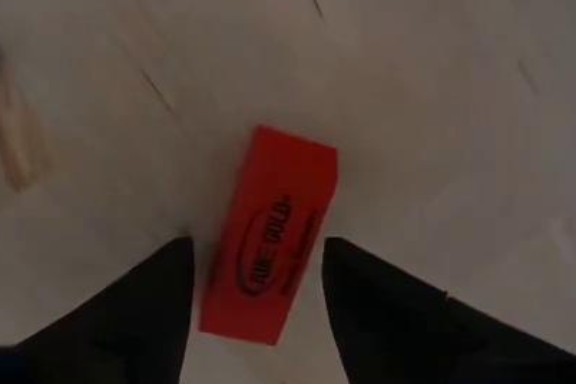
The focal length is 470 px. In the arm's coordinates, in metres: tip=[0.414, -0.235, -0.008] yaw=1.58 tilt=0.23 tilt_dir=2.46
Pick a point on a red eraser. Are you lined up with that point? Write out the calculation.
Red eraser: at (288, 176)
Where the gripper would land: (266, 262)
Offset right in the picture ≈ 0.002 m
Offset up in the picture ≈ 0.021 m
Picture right, in the arm's axes = (cos(yaw), sin(yaw)) = (cos(1.58), sin(1.58)) = (-0.009, 1.000)
Picture up, in the arm's axes = (-sin(yaw), cos(yaw)) = (-1.000, -0.009)
Move = offset right × picture right + offset up × picture up = 0.002 × (-0.009, 1.000) + 0.021 × (-1.000, -0.009) = (-0.021, 0.002) m
New position = tip + move = (0.414, -0.235) + (-0.021, 0.002) = (0.393, -0.233) m
Distance to move = √((-0.021)² + 0.002²) = 0.021 m
Lined up (within 0.02 m)? 0.021 ≥ 0.02, so no
